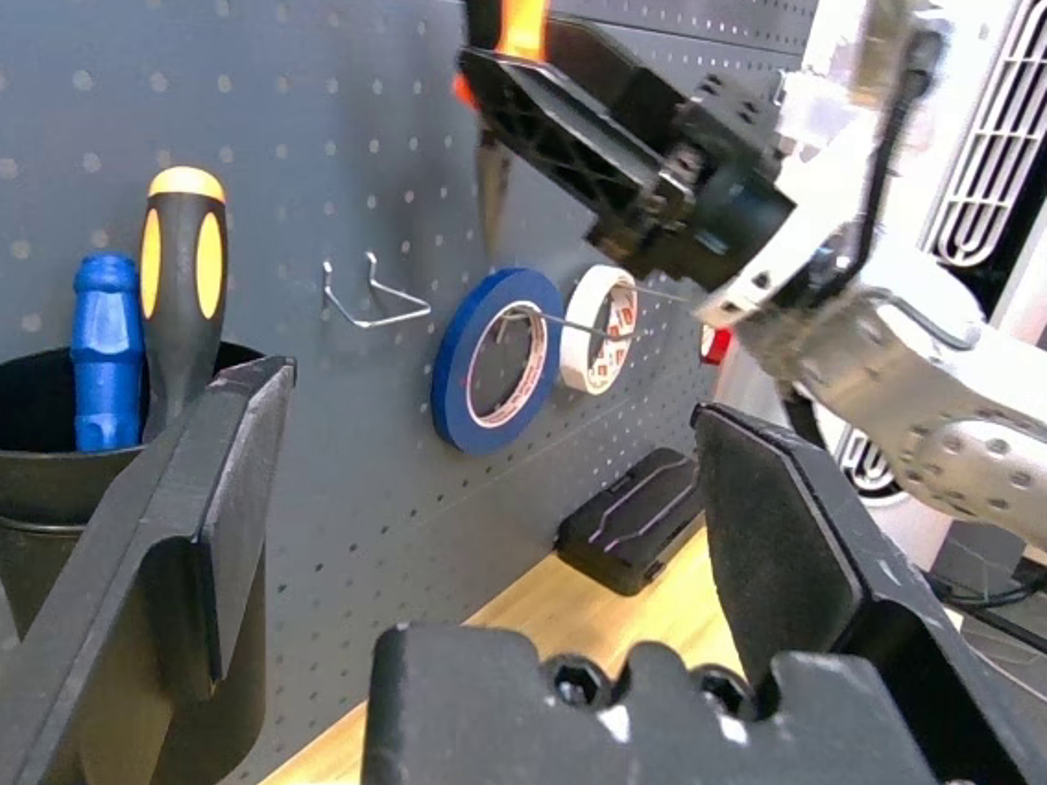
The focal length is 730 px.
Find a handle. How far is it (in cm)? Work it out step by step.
Location: (183, 246)
Opposite edges: (141, 303), (224, 303)
Apparent span = 224 - 141 = 83 px
Actual span ≈ 2.4 cm
Distance from the camera = focal length × actual span / apparent span = 730 × 2.4 / 83 = 21.1 cm
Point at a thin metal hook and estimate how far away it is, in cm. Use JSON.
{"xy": [425, 309], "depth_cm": 36.8}
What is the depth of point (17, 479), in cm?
18.4
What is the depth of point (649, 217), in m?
0.264
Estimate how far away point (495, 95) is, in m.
0.265
